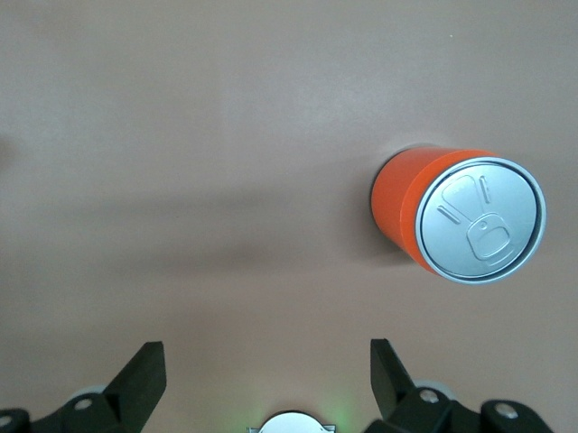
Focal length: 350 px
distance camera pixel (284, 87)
59.0 cm
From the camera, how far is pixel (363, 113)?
59.9 cm
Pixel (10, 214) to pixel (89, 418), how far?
71.3 cm
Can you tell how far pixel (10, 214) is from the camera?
63.8 cm
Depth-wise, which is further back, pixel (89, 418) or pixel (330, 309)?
pixel (330, 309)
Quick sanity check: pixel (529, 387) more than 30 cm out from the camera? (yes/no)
yes
